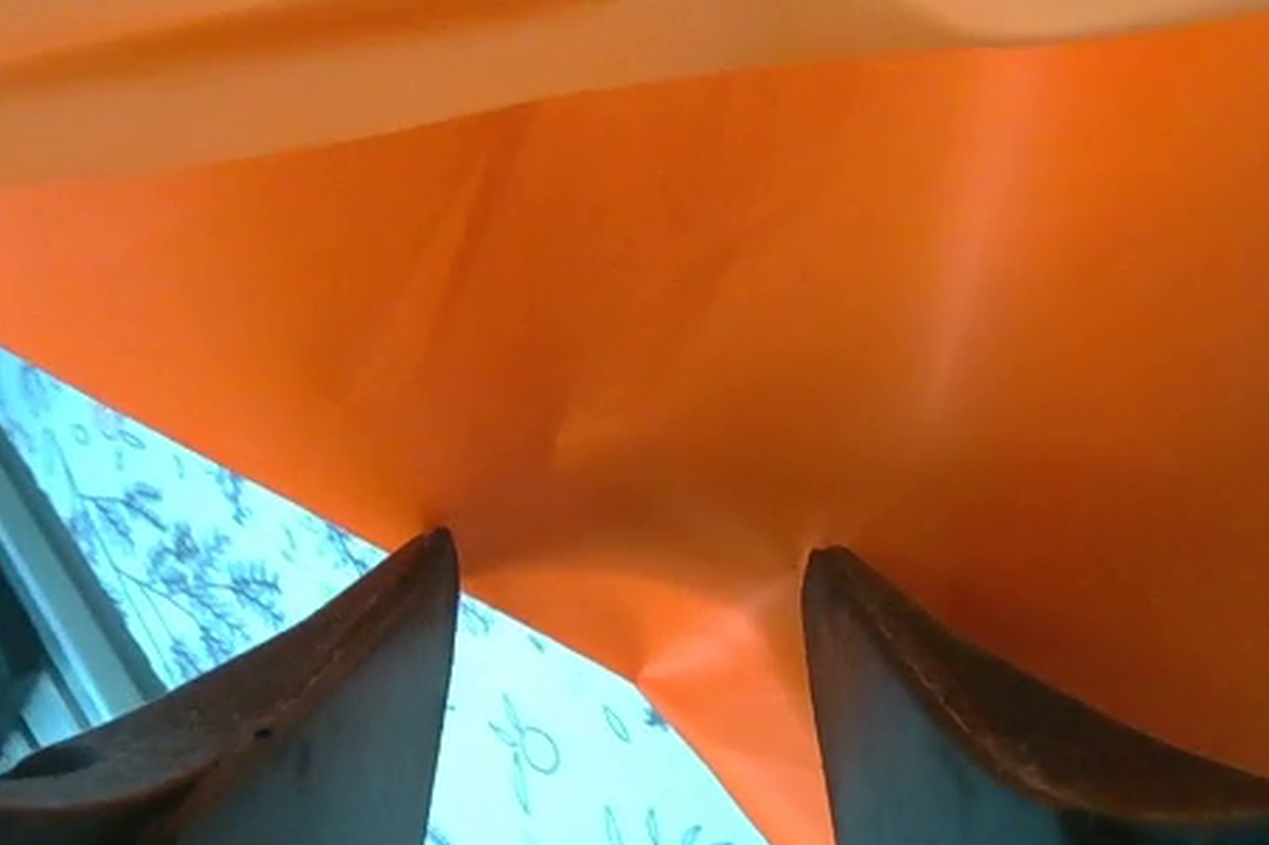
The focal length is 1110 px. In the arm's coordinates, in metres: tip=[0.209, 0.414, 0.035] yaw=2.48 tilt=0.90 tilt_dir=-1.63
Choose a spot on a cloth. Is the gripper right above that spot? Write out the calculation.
Cloth: pixel (641, 430)
Going straight down, the gripper lands at: (651, 557)
Offset right in the picture ≈ 0.000 m
Offset up in the picture ≈ 0.018 m
Picture right, in the arm's axes = (cos(yaw), sin(yaw)) = (cos(2.48), sin(2.48)) = (-0.789, 0.614)
Picture up, in the arm's axes = (-sin(yaw), cos(yaw)) = (-0.614, -0.789)
Move = offset right · picture right + offset up · picture up = 0.000 · (-0.789, 0.614) + 0.018 · (-0.614, -0.789) = (-0.011, -0.014) m
Target = tip + move = (0.209, 0.414) + (-0.011, -0.014) = (0.198, 0.400) m
Distance to move = √((-0.011)² + (-0.014)²) = 0.018 m
Lined up (within 0.02 m)? 0.018 < 0.02, so yes
